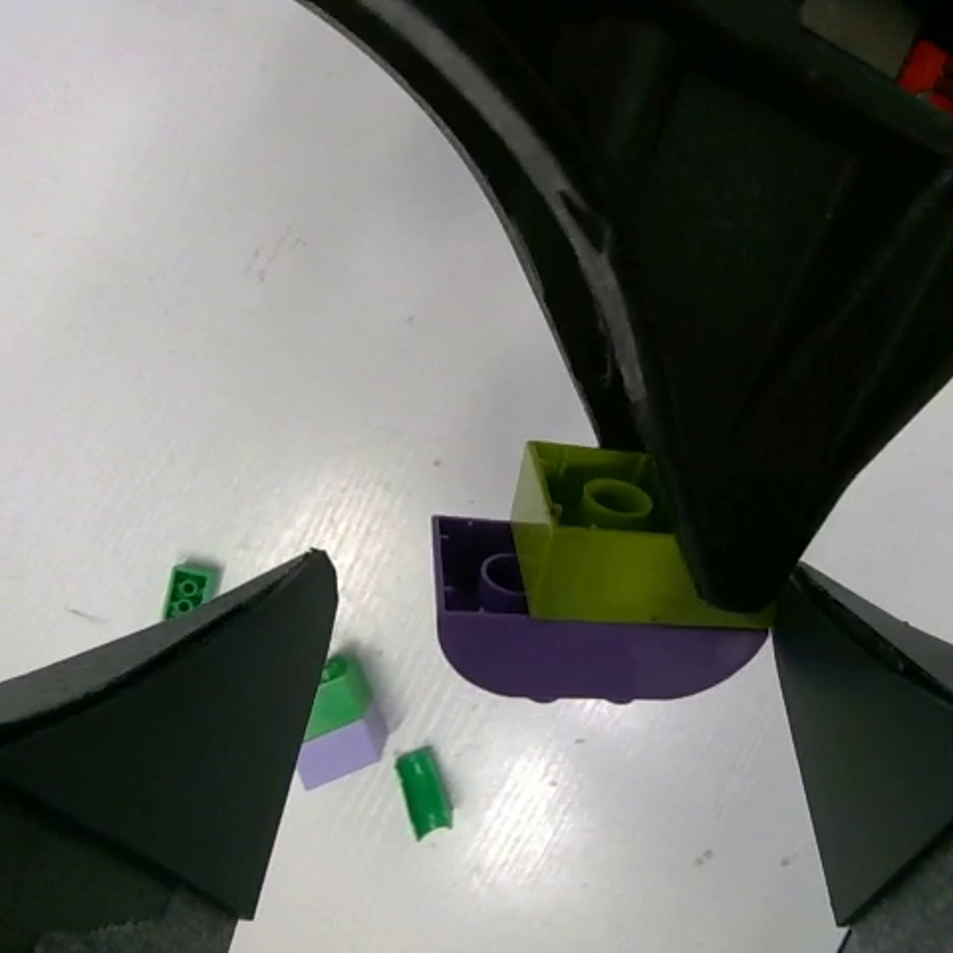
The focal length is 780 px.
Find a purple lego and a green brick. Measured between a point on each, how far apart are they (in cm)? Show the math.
Purple lego: at (511, 654), depth ≈ 14.0 cm
Green brick: at (342, 695), depth ≈ 31.3 cm
Gap across the image ≈ 10.0 cm
Depth gap = 31.3 − 14.0 = 17.3 cm
Distance = √(gap across the image² + depth gap²) = √(10.0² + 17.3²) = 20.0 cm
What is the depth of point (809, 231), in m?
0.100
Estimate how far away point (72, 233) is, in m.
0.322
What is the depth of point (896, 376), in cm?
11.4
